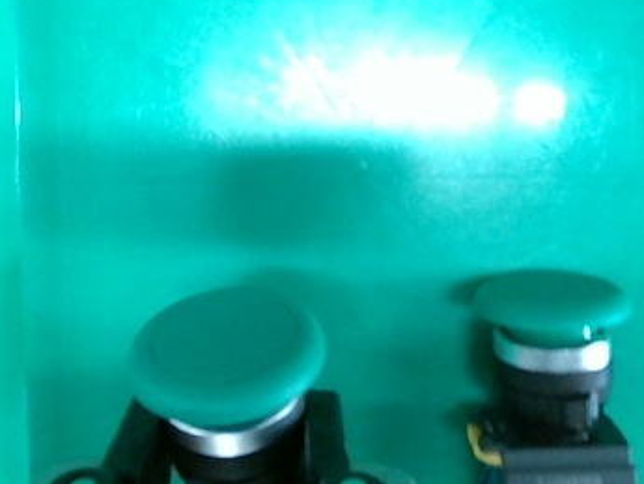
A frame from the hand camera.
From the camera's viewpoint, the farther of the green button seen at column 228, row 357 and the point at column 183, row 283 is the point at column 183, row 283.
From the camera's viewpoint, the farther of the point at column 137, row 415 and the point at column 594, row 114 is the point at column 594, row 114.
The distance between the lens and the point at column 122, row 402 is twenty-two centimetres.
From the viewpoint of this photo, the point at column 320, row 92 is twenty centimetres away.
